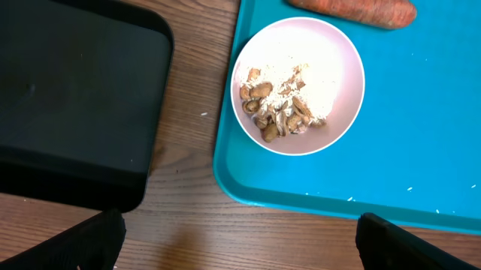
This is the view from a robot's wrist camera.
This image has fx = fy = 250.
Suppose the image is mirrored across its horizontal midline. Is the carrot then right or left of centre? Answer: right
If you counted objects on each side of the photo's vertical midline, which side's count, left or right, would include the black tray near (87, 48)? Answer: left
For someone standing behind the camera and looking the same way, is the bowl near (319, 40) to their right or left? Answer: right
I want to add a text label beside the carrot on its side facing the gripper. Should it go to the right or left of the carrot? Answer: left
